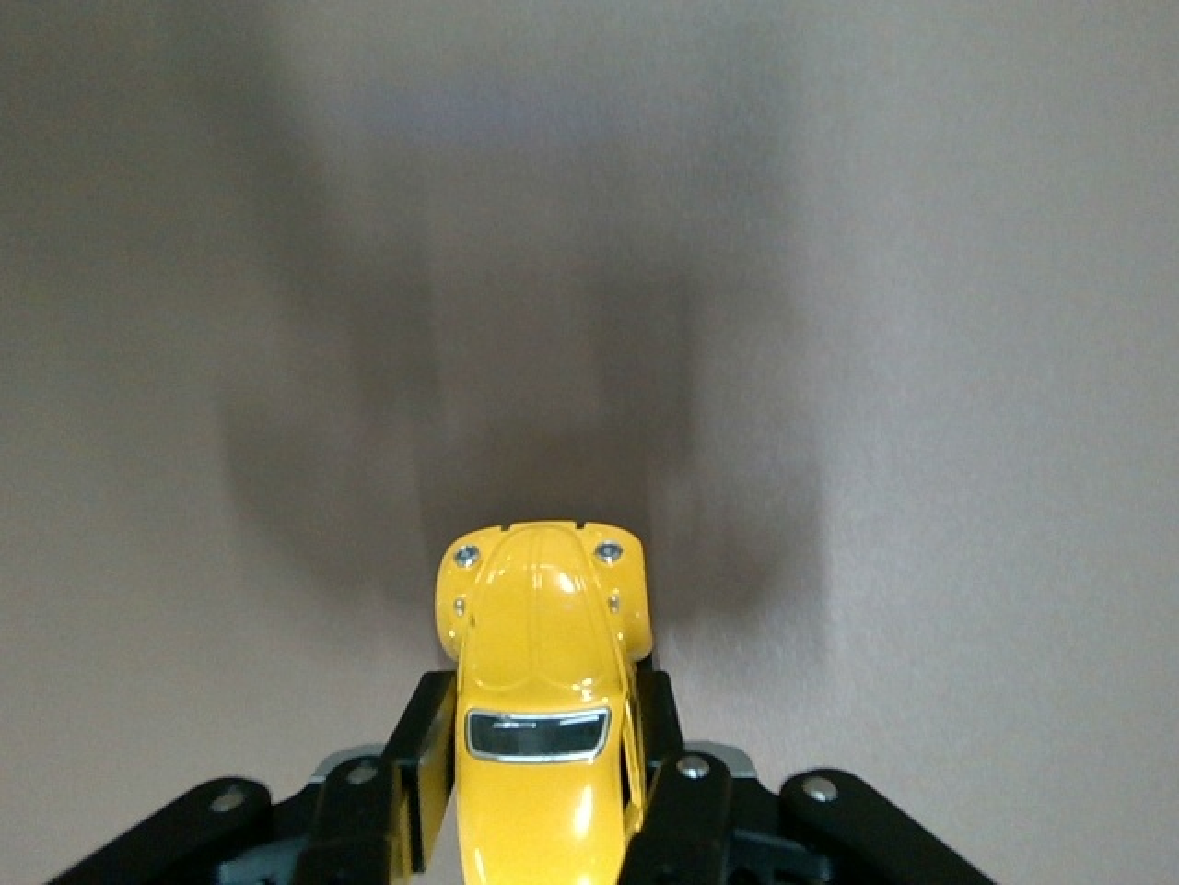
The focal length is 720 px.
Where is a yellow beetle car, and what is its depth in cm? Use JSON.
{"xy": [542, 616], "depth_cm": 13.3}
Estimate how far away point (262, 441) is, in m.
0.17
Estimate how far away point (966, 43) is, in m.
0.15
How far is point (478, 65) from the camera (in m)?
0.15
